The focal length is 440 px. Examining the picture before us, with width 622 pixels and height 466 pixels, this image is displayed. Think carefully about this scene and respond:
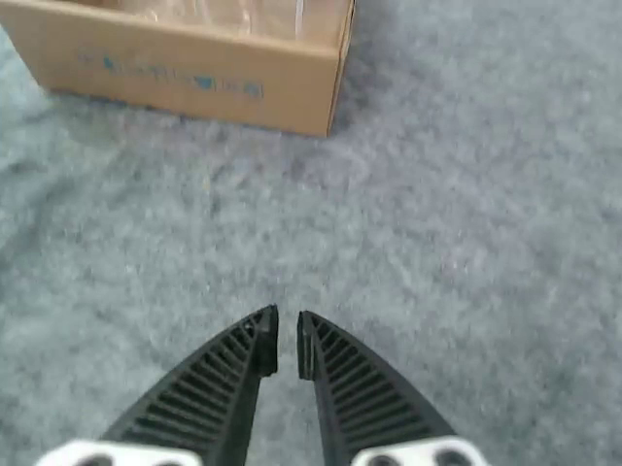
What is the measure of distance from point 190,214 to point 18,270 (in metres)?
0.074

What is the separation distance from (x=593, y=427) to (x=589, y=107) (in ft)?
0.653

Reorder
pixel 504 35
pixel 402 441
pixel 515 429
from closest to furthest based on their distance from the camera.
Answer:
pixel 402 441 < pixel 515 429 < pixel 504 35

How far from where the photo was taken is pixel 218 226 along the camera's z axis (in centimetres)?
20.5

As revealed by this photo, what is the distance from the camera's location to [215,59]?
0.644 ft

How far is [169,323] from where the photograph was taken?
0.179 meters

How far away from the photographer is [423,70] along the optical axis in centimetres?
28.1

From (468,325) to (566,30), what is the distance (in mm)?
257

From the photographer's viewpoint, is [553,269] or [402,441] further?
[553,269]

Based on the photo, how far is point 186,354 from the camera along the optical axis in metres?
0.174

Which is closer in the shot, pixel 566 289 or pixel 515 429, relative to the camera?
pixel 515 429

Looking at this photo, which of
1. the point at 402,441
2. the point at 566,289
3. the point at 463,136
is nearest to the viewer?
the point at 402,441

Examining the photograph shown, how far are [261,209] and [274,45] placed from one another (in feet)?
0.241

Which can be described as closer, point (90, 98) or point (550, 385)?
point (550, 385)

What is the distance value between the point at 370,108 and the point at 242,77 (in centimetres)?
8.5

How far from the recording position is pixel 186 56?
197mm

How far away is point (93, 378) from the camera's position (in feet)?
0.545

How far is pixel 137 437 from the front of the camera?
0.078m

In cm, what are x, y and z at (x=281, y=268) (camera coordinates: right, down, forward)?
(-1.8, 1.6, 19.7)

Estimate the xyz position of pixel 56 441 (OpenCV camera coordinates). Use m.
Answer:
(-0.093, 0.073, 0.154)

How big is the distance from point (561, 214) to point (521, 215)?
0.075ft

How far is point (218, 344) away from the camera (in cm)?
10.3

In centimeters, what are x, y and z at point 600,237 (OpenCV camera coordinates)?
(14.4, 0.2, 22.7)
